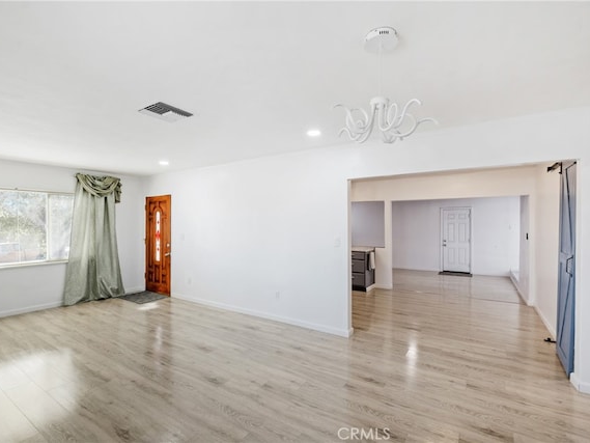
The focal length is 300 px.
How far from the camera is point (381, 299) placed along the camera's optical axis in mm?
5974

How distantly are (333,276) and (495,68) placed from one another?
9.42 ft

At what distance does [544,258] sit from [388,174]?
126 inches

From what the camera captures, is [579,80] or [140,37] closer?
[140,37]

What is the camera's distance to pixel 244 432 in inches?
86.0

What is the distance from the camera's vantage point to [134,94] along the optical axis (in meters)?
2.38

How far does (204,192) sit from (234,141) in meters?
1.99

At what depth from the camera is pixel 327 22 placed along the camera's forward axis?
1562 mm

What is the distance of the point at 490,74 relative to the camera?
7.06 ft

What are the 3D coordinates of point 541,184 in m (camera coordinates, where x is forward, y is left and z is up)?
(5.20, -4.10, 0.62)

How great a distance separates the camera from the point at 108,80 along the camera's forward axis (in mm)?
2132

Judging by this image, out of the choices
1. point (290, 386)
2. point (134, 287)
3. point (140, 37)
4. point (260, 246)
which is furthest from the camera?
point (134, 287)

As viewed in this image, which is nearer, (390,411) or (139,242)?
(390,411)

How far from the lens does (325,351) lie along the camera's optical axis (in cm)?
358

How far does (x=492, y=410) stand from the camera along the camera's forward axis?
8.13ft

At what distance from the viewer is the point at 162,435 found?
2.13 metres

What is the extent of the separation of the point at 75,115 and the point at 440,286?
291 inches

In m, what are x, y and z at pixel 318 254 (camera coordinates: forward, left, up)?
(4.30, -0.33, -0.47)

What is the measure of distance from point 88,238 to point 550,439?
6.77 m

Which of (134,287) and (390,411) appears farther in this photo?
(134,287)

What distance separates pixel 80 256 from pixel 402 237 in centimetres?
870

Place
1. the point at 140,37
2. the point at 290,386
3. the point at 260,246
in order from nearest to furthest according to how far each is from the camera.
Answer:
the point at 140,37, the point at 290,386, the point at 260,246

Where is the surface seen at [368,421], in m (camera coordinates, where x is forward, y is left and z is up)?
(2.32, -0.56, -1.52)
